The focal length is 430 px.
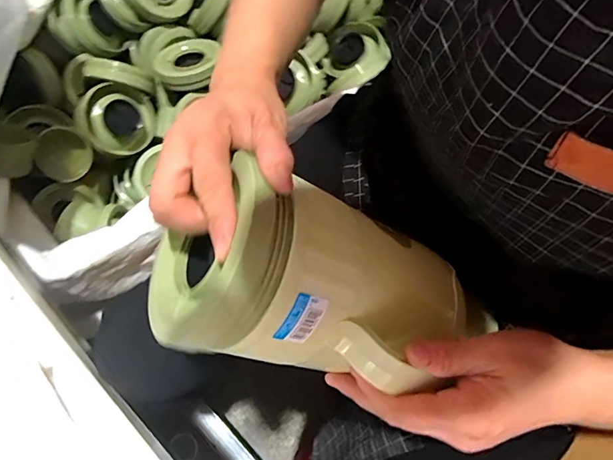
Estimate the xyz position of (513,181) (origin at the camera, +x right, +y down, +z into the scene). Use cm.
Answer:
(11.8, -2.8, 26.0)

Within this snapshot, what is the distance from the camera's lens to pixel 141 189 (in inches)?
32.75

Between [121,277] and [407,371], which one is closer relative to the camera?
[407,371]

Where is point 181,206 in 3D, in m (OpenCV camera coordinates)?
(-0.075, -0.014, 0.250)

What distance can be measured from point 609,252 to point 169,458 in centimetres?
38.4

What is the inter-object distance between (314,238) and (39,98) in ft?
2.99

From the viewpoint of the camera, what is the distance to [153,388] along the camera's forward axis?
39.2 cm

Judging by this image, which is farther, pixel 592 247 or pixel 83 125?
pixel 83 125

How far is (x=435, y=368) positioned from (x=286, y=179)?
149 mm

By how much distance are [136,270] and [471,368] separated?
0.48 meters

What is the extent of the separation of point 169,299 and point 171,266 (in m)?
0.03

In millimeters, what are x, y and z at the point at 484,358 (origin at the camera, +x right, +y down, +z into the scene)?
(109, 81, 274)

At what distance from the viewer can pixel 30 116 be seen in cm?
77.4

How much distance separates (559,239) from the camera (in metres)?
0.28

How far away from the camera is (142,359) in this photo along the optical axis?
369 millimetres

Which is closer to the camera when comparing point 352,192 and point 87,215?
point 352,192

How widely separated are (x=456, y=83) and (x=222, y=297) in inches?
7.02

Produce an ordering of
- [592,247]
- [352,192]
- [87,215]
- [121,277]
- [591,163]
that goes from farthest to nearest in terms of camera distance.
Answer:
[87,215] > [121,277] > [352,192] > [592,247] > [591,163]

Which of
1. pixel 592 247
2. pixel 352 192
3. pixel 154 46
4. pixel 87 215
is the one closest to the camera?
pixel 592 247

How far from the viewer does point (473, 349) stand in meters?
0.28

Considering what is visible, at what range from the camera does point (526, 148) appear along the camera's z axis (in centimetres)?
23.9

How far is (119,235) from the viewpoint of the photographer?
1.783ft

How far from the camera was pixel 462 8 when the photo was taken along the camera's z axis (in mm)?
240
